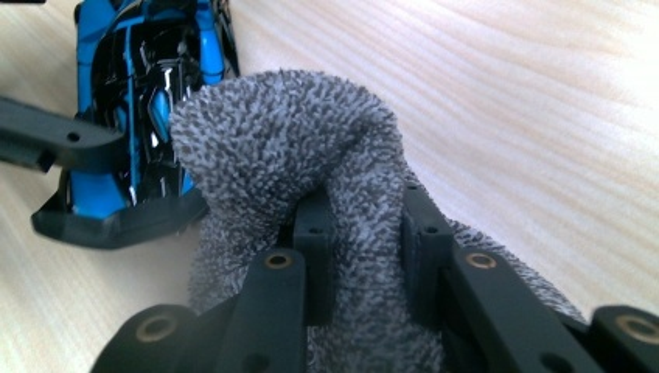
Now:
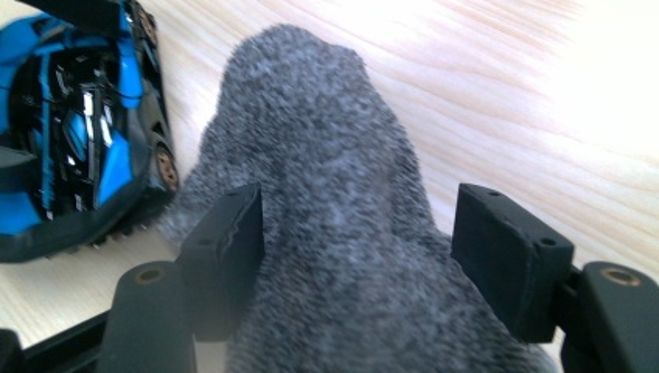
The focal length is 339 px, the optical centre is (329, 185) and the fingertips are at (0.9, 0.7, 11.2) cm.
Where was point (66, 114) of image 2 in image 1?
[151, 91]
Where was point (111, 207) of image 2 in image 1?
[198, 196]
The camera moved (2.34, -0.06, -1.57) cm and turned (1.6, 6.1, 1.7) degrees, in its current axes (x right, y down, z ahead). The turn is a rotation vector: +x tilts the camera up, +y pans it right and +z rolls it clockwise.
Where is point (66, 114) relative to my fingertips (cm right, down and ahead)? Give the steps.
Match in image 1: (151, 91)
Lens distortion: small
With the camera's turn undone = (151, 91) rotated by (-1.6, -6.1, -1.7) degrees = (101, 101)
Shift in x = 101 - 66 = 35 px
Pixels from centre = 101 - 329 = -228 px
Depth = (focal length * move right - pixels from centre * move ahead) / shift = (339 * 2.34 - (-228) * (-1.57)) / 35 = (793.26 - 357.96) / 35 = 435.3 / 35 = 12.4 cm
Right of the camera = (x - centre x) * depth / focal length = (66 - 329) * 12.4 / 339 = -9.6 cm
Down from the camera = (y - centre y) * depth / focal length = (114 - 185) * 12.4 / 339 = -2.6 cm
From the fingertips = (right, down, depth) - fingertips = (-9.6, -2.6, 12.4) - (0.9, 0.7, 11.2) = (-10.5, -3.3, 1.2) cm
Between the fingers? no
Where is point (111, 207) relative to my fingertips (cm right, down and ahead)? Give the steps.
Match in image 1: (198, 196)
Lens distortion: small
With the camera's turn undone = (198, 196) rotated by (-1.6, -6.1, -1.7) degrees = (155, 211)
Shift in x = 155 - 111 = 44 px
Pixels from centre = 155 - 329 = -174 px
Depth = (focal length * move right - pixels from centre * move ahead) / shift = (339 * 2.34 - (-174) * (-1.57)) / 44 = (793.26 - 273.18) / 44 = 520.08 / 44 = 11.8 cm
Right of the camera = (x - centre x) * depth / focal length = (111 - 329) * 11.8 / 339 = -7.6 cm
Down from the camera = (y - centre y) * depth / focal length = (207 - 185) * 11.8 / 339 = 0.8 cm
From the fingertips = (right, down, depth) - fingertips = (-7.6, 0.8, 11.8) - (0.9, 0.7, 11.2) = (-8.5, 0.1, 0.6) cm
Between the fingers? no
